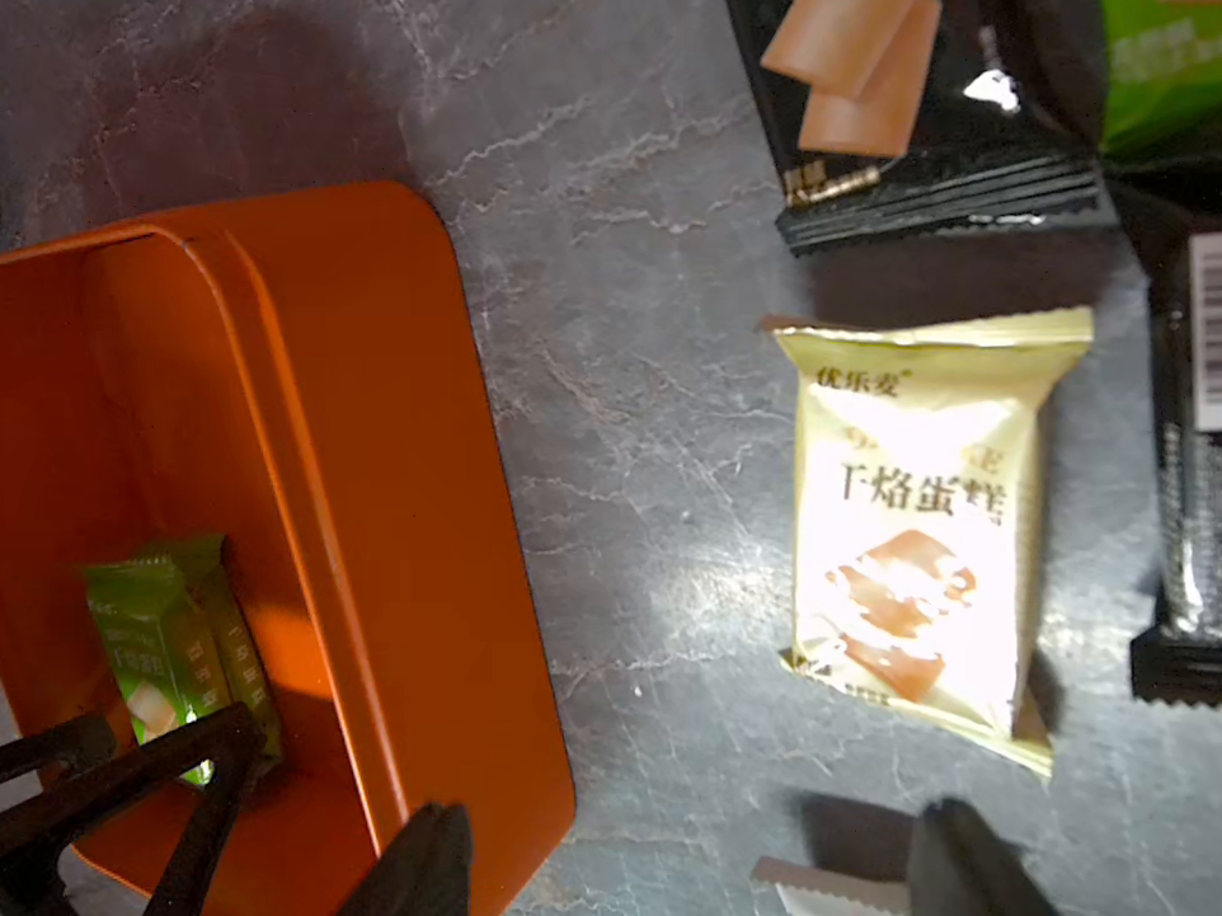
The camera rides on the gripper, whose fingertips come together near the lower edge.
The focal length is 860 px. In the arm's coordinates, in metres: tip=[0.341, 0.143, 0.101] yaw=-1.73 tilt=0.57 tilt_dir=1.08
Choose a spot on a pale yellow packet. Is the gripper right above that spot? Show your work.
Pale yellow packet: pixel (919, 405)
Spot straight below the gripper: (898, 562)
Offset right in the picture ~ 0.001 m
Offset up in the picture ~ 0.029 m
Picture right, in the arm's axes = (cos(yaw), sin(yaw)) = (cos(-1.73), sin(-1.73)) = (-0.159, -0.987)
Picture up, in the arm's axes = (-sin(yaw), cos(yaw)) = (0.987, -0.159)
Move = offset right * picture right + offset up * picture up = 0.001 * (-0.159, -0.987) + 0.029 * (0.987, -0.159) = (0.028, -0.006) m
Target = tip + move = (0.341, 0.143) + (0.028, -0.006) = (0.369, 0.137) m
Length of the move = sqrt(0.028**2 + (-0.006)**2) = 0.029 m
Lined up (within 0.02 m)? 0.029 >= 0.02, so no
